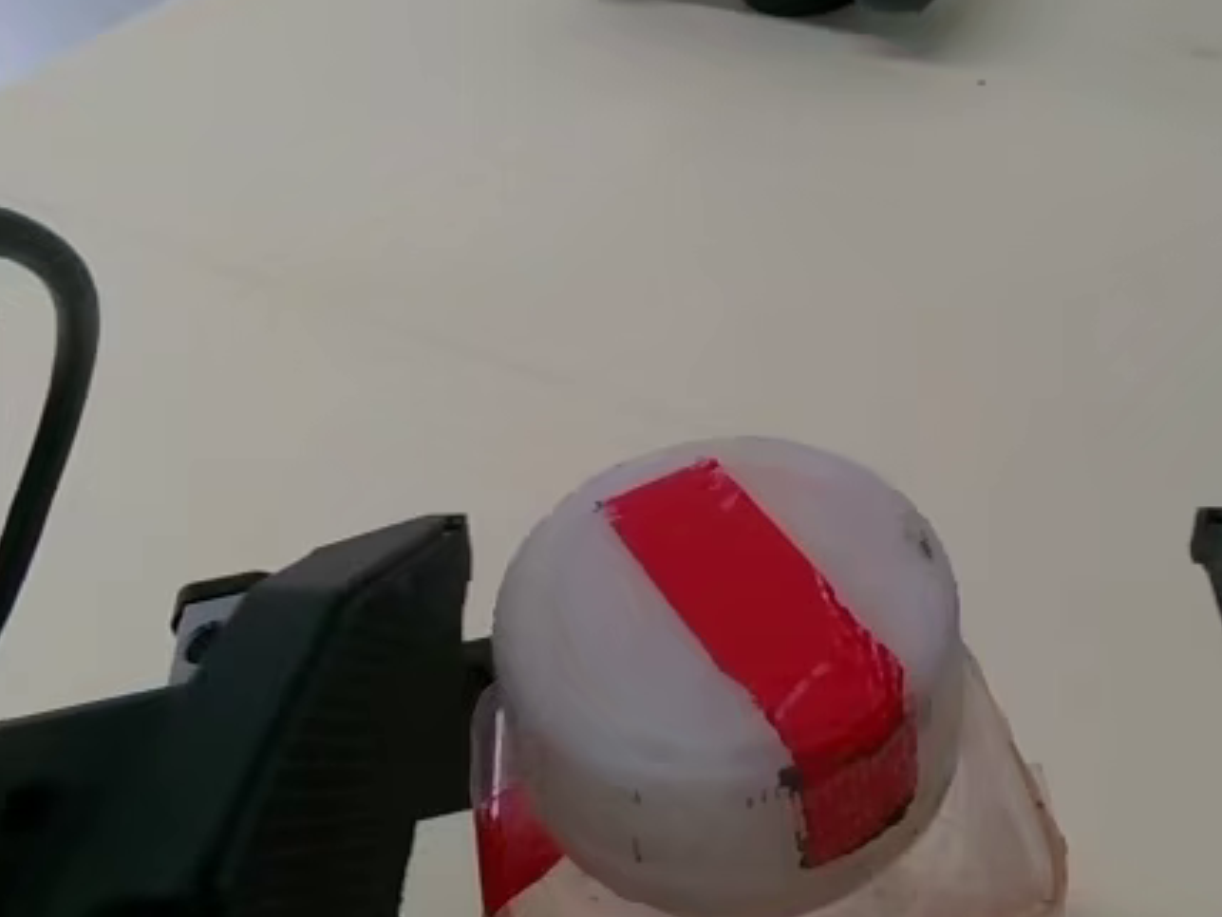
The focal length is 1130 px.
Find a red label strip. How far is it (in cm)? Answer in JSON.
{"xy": [756, 602], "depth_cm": 8.8}
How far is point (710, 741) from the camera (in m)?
0.081
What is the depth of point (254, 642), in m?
0.071
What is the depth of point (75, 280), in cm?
16.2
